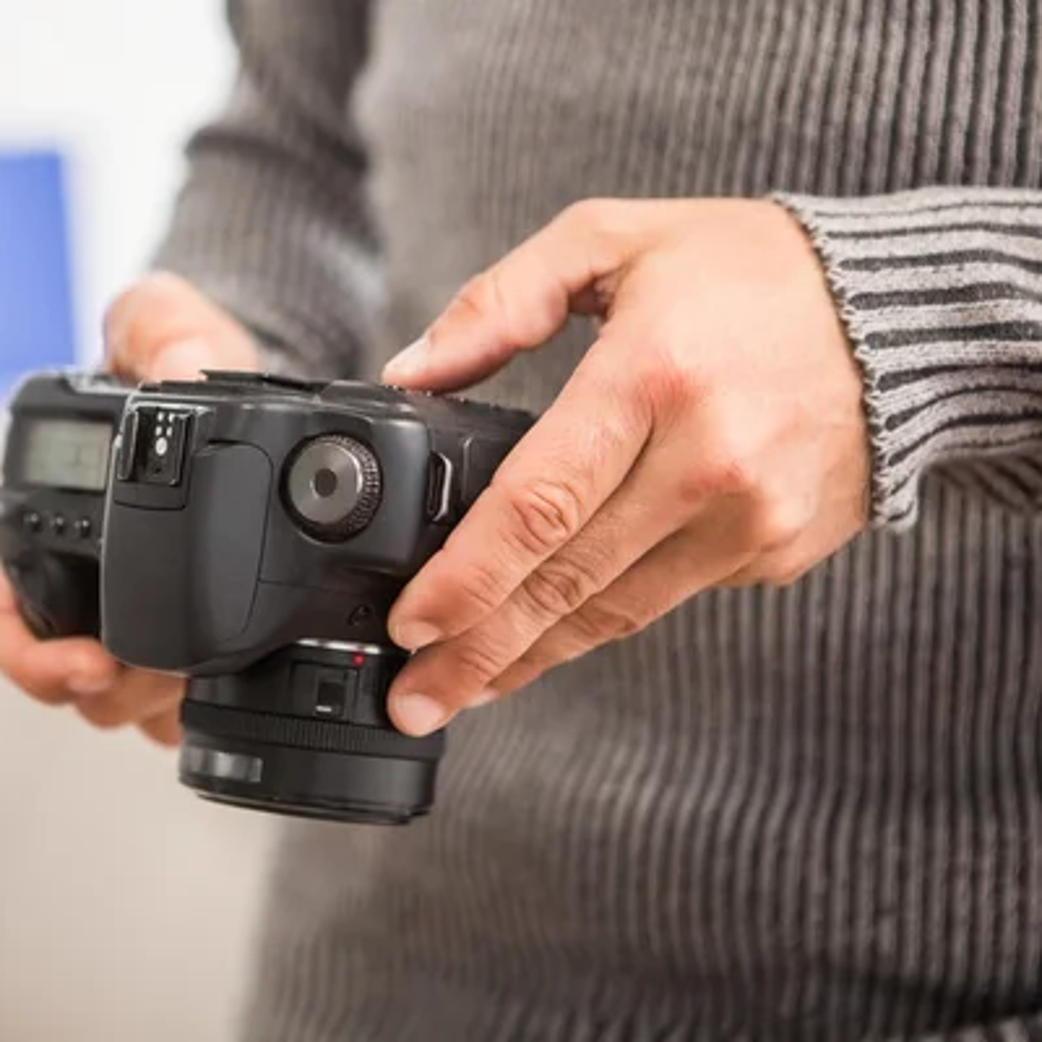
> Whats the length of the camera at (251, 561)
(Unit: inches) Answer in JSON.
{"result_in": 5.5}
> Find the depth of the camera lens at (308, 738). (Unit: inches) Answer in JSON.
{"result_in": 31.0}
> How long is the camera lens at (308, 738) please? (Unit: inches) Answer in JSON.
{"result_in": 2.7}
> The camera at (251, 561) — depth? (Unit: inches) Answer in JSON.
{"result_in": 30.2}
